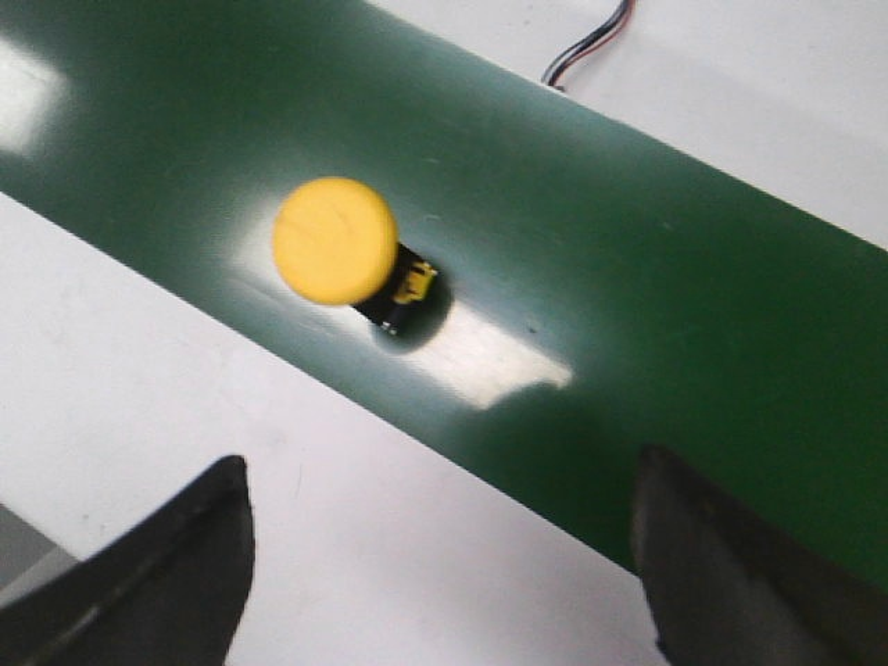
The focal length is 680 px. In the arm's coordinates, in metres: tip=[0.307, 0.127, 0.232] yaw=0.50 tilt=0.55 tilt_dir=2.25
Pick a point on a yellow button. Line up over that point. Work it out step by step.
Yellow button: at (335, 243)
Going straight down, the gripper lands at: (496, 469)
Error right in the picture ≈ -0.037 m
Error up in the picture ≈ 0.062 m
Picture right, in the arm's axes = (cos(yaw), sin(yaw)) = (cos(0.50), sin(0.50)) = (0.878, 0.479)
Picture up, in the arm's axes = (-sin(yaw), cos(yaw)) = (-0.479, 0.878)
Move = error right * picture right + error up * picture up = -0.037 * (0.878, 0.479) + 0.062 * (-0.479, 0.878) = (-0.062, 0.037) m
New position = tip + move = (0.307, 0.127) + (-0.062, 0.037) = (0.245, 0.164) m
Distance to move = sqrt((-0.062)^2 + 0.037^2) = 0.072 m
Lined up already (within 0.02 m)? 0.072 >= 0.02, so no
